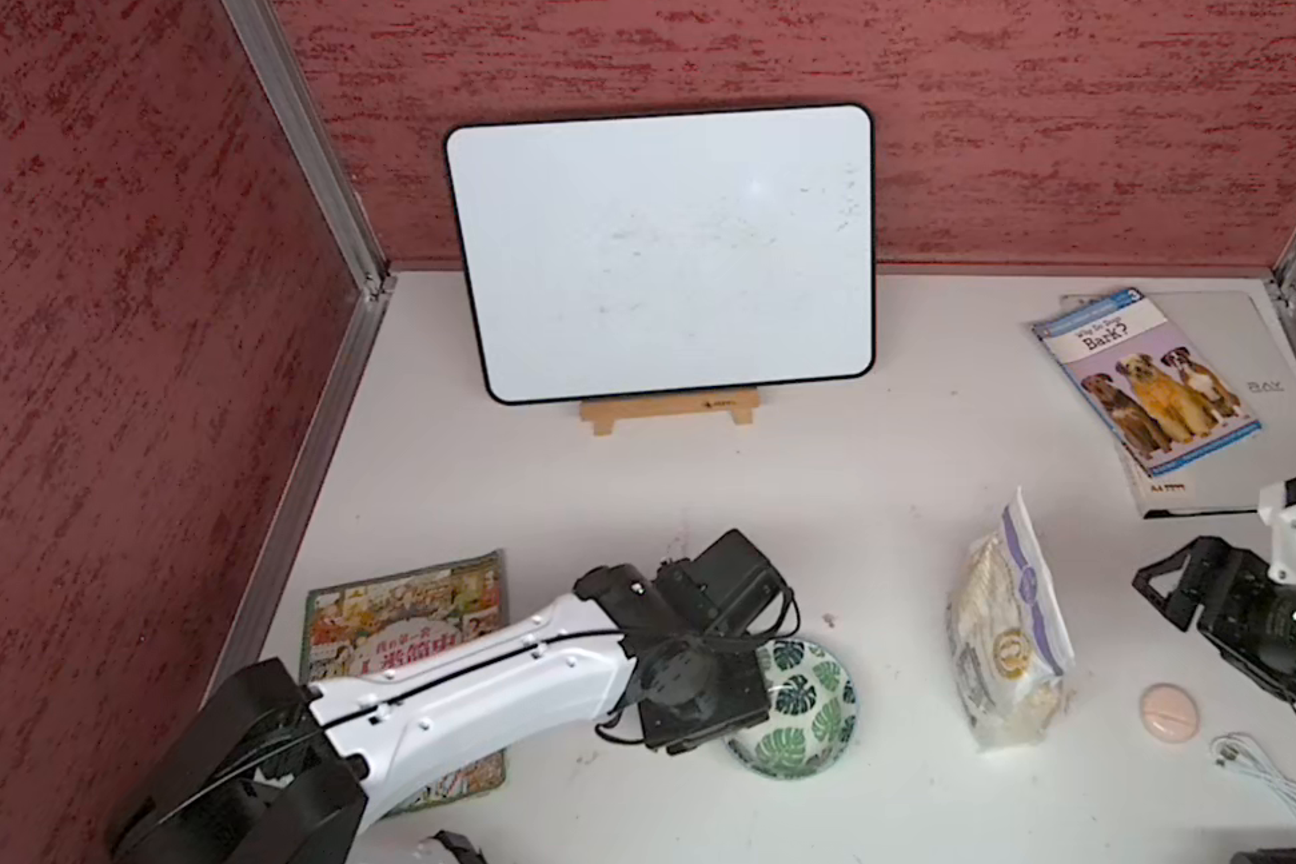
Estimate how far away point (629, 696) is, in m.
0.604
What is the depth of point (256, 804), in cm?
46.7
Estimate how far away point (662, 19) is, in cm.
100.0
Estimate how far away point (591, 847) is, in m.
0.821
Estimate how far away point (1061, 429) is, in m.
1.089
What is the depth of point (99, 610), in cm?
78.5
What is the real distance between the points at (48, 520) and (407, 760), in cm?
46.8
